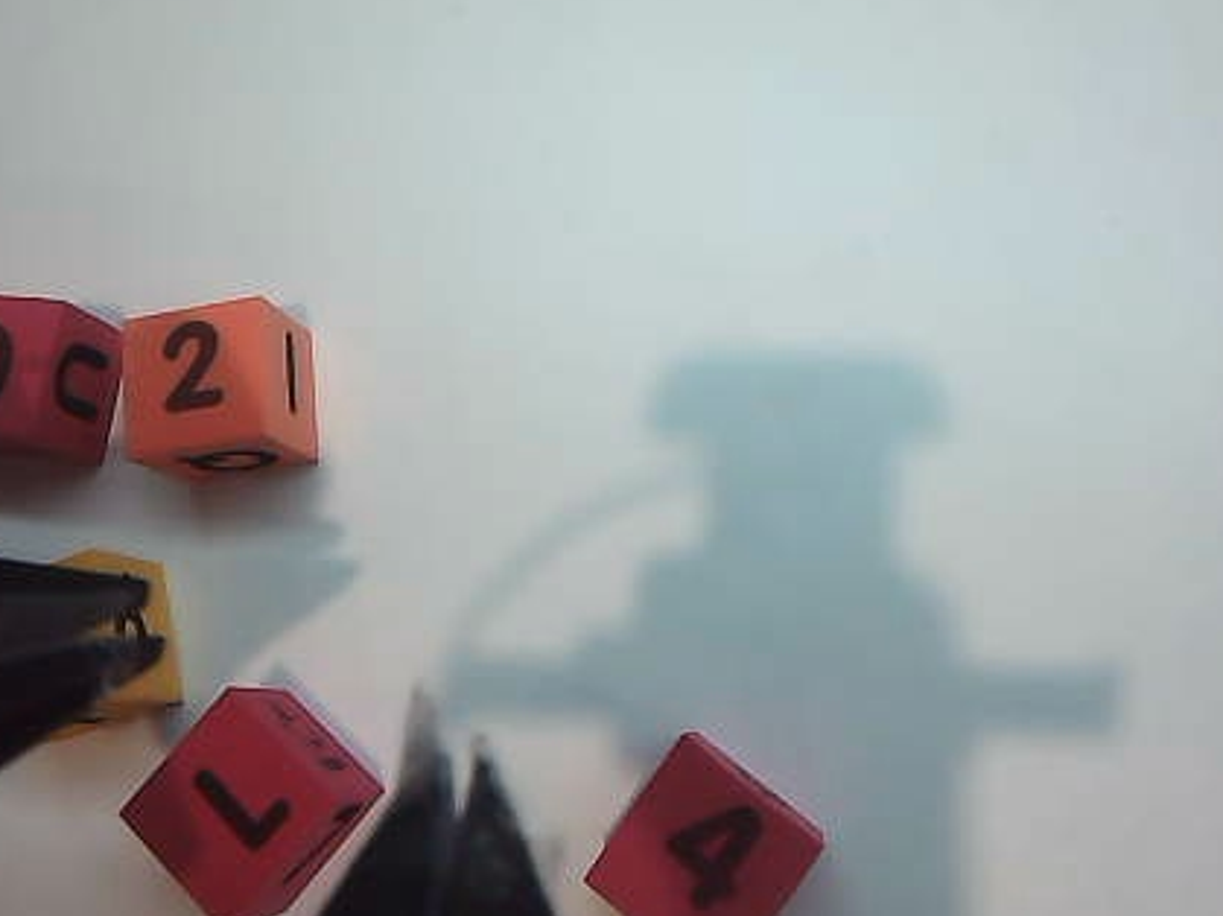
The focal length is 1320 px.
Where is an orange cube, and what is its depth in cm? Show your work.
Position in the image: (220, 389)
Endpoints: (124, 383), (313, 383)
Size in pixels = 313 − 124 = 189 px
True size ≈ 6.6 cm
Depth = focal length × true size ÷ size in pixels = 1320 × 6.6 ÷ 189 = 46.1 cm
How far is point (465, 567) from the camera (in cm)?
47.2
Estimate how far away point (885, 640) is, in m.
0.44
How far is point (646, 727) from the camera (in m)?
0.45
